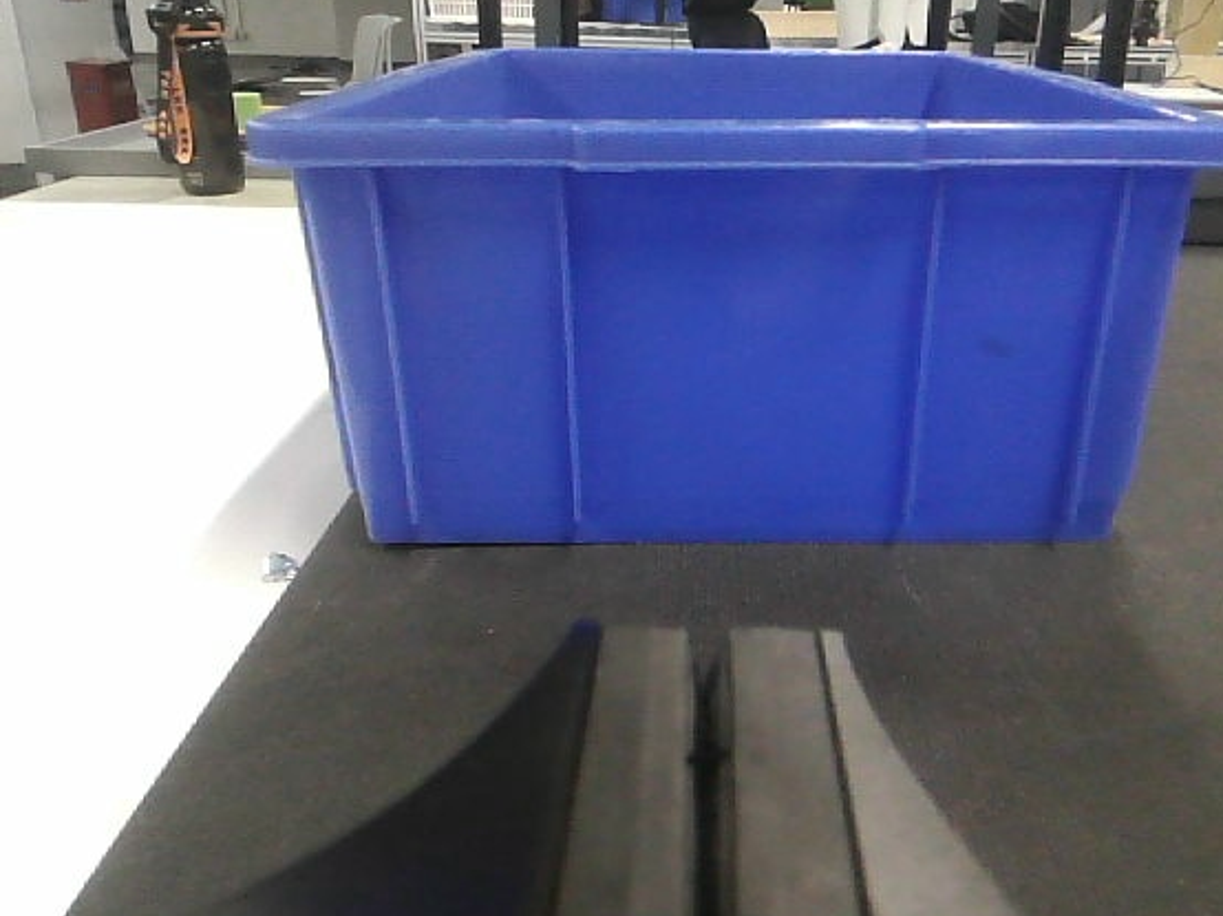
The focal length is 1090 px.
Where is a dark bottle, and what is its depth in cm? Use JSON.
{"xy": [195, 87], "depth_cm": 120.4}
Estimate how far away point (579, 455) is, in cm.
43.1
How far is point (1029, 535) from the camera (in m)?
0.455
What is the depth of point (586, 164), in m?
0.374
